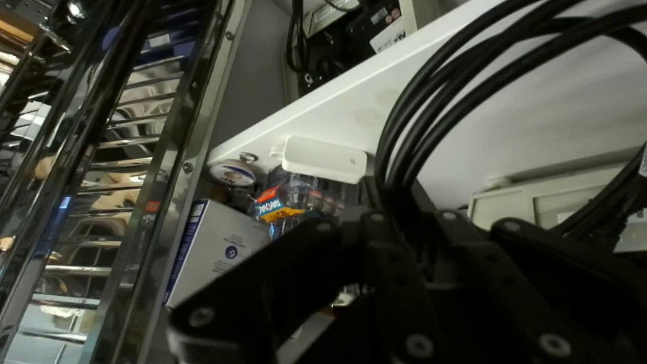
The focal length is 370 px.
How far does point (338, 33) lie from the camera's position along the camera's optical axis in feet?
1.563

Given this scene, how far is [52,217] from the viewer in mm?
409

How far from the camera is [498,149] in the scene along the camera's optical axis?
28.8 cm

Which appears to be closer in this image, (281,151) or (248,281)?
(248,281)

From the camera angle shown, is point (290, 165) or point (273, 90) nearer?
point (290, 165)

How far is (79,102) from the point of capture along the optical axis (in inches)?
18.85

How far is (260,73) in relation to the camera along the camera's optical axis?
51.0 cm

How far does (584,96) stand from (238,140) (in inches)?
10.49

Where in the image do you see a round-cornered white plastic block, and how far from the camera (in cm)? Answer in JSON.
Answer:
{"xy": [324, 159], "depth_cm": 30.8}

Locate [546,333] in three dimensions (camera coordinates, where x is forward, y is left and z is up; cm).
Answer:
(7.0, -4.2, -2.8)

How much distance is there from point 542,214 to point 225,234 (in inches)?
10.31

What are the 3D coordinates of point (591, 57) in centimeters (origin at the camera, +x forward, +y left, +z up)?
(19.7, -14.1, 6.7)

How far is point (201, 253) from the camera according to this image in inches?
13.15

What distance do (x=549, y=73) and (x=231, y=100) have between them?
0.352m

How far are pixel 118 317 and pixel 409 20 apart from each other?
1.279 ft

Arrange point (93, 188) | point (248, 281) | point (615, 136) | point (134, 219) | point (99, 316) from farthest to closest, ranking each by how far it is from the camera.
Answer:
point (93, 188) → point (134, 219) → point (99, 316) → point (615, 136) → point (248, 281)

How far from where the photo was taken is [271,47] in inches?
21.30

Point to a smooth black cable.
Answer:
(397, 178)

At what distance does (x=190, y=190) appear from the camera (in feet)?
1.181
